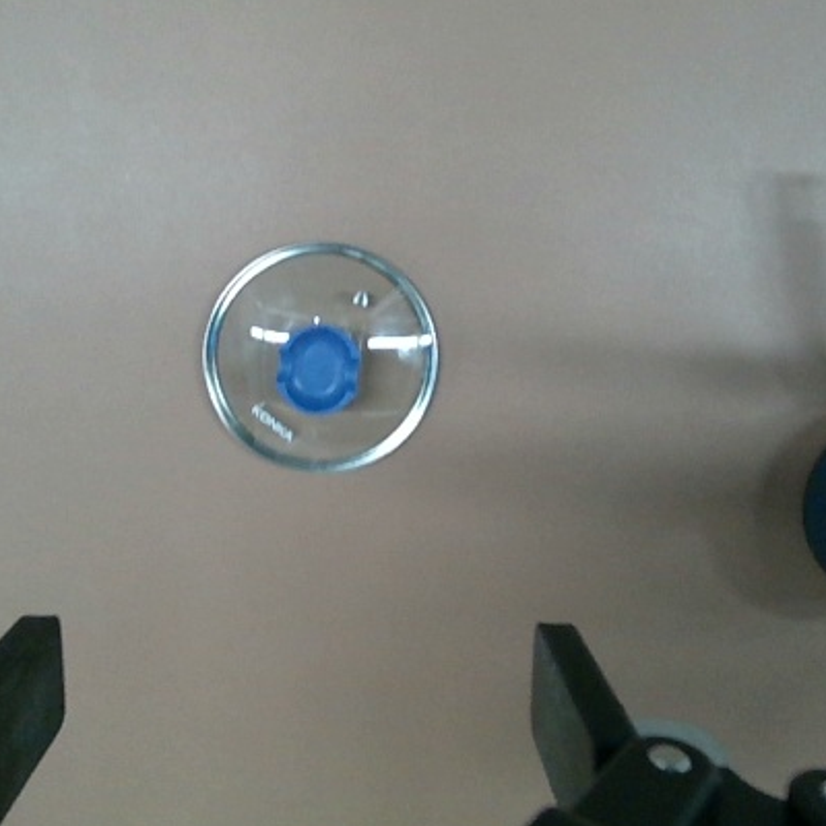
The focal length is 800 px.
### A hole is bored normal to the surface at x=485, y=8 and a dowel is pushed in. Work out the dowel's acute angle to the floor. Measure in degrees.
90

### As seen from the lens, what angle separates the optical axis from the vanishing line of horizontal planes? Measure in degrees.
78

